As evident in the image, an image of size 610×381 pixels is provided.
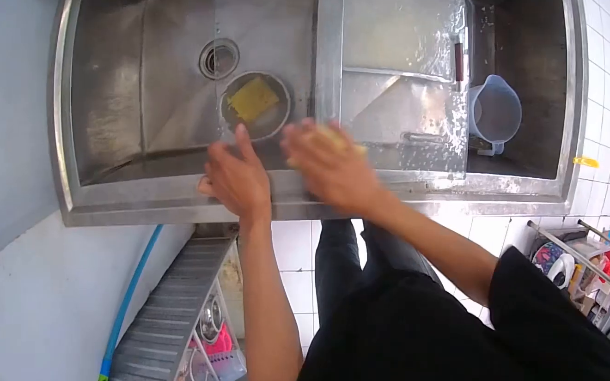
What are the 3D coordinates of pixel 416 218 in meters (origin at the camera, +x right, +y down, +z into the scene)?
(0.166, 0.040, 0.399)

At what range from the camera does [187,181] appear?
0.48m

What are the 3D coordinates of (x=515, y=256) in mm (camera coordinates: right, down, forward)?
(251, 74, 264)

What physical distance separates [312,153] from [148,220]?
328 millimetres

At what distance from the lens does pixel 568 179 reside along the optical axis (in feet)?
1.46

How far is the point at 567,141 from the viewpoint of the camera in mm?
424

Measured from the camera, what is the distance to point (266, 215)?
1.359 feet

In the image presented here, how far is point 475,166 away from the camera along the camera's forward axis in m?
0.68

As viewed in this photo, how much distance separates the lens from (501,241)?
1.44 metres

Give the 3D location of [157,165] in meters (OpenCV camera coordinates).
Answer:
(-0.445, -0.086, 0.771)

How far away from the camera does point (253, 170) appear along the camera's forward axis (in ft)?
1.37

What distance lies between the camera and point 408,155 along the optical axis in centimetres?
44.6

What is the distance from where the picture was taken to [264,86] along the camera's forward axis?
0.67m

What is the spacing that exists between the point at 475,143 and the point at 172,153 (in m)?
0.88
